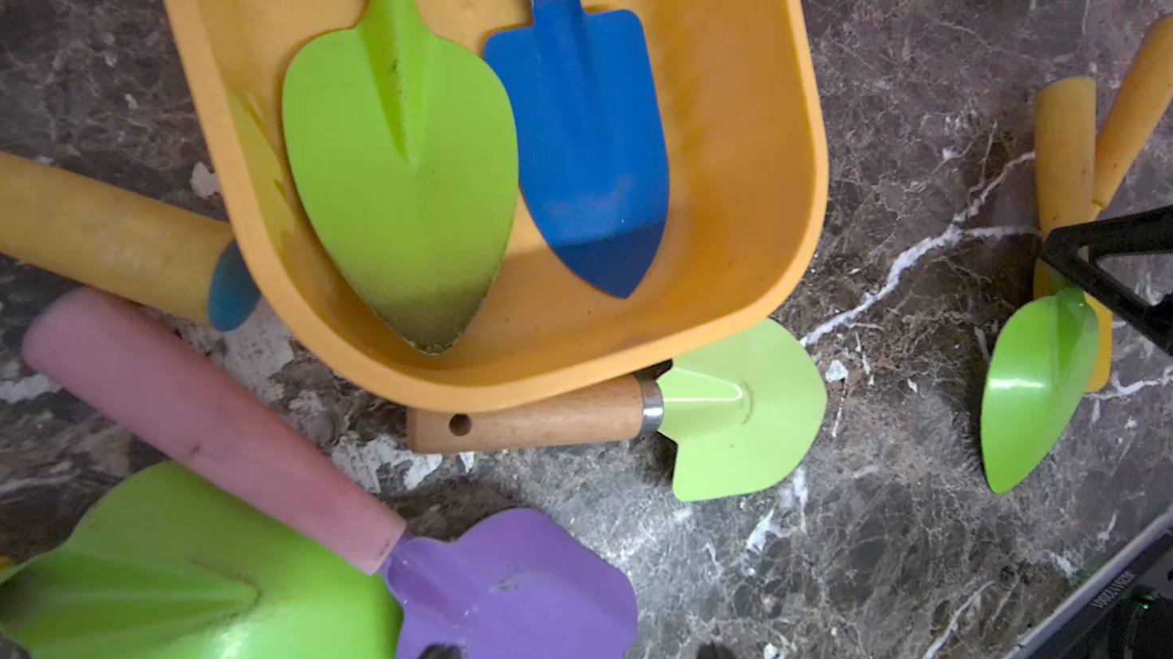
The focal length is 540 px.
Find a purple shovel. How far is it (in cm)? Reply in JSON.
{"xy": [506, 593], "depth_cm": 16.9}
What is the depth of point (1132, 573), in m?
0.345
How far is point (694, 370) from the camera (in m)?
0.208
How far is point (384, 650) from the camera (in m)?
0.166
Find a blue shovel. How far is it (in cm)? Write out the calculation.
Pixel: (575, 69)
Edge pixels: (513, 109), (651, 70)
Size in pixels = sqrt((651 - 513)**2 + (109 - 70)**2) = 143 px
True size ~ 5.5 cm
Depth = focal length * true size / size in pixels = 540 * 5.5 / 143 = 20.8 cm
